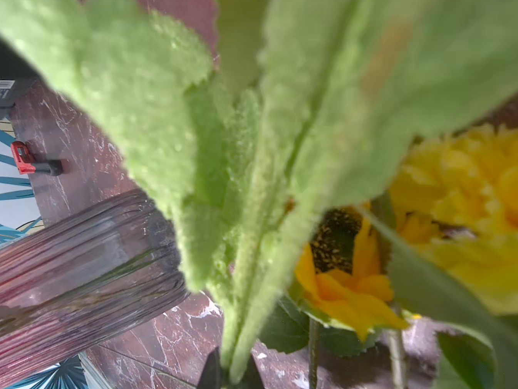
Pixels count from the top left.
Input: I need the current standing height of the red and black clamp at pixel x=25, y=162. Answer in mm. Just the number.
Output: 22
